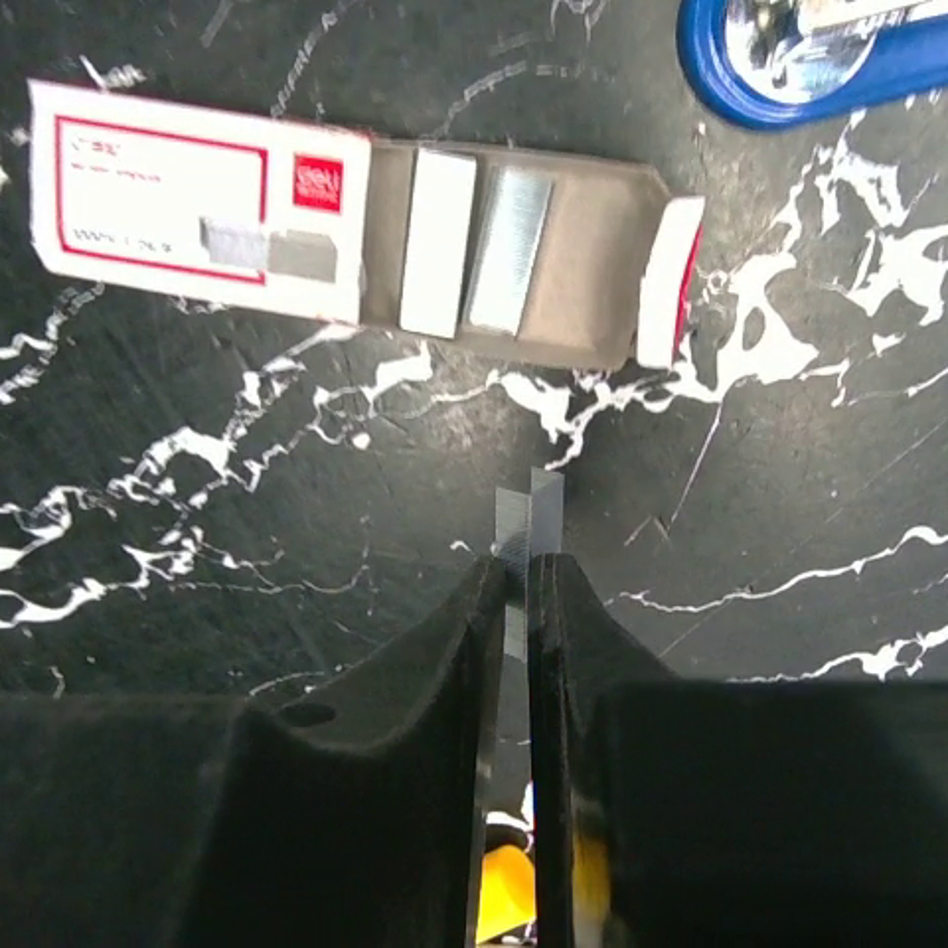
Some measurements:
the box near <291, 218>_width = 4 centimetres
